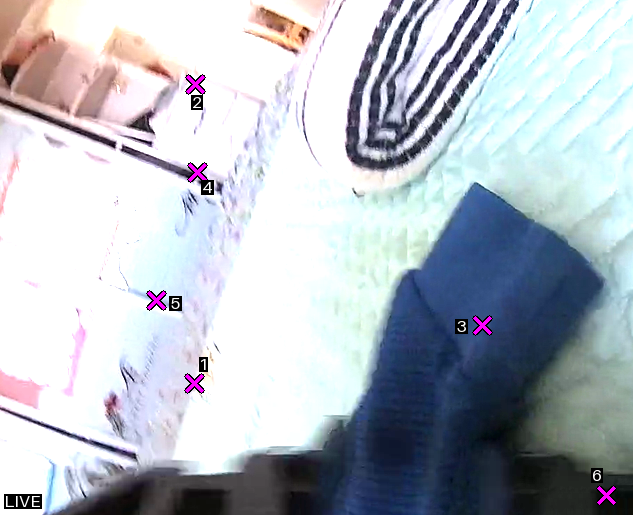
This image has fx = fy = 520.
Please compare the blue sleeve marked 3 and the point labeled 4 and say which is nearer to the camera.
the blue sleeve marked 3

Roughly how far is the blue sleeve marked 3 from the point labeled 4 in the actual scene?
2.26 metres

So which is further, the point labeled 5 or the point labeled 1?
the point labeled 5

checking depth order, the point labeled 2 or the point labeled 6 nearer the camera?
the point labeled 6

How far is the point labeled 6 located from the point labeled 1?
0.78 metres

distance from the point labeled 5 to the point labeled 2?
0.97 metres

